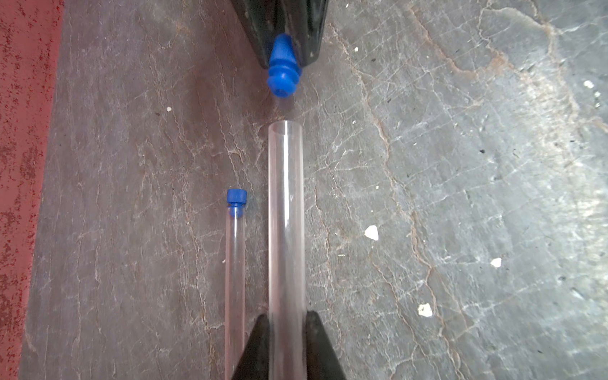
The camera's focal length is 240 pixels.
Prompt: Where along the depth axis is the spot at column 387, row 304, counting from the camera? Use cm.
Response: The spot at column 387, row 304 sits about 15.0cm away.

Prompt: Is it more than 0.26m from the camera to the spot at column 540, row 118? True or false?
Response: False.

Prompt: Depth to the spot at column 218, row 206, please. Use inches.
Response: Maybe 8.3in.

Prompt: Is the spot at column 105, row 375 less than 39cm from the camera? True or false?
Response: True.

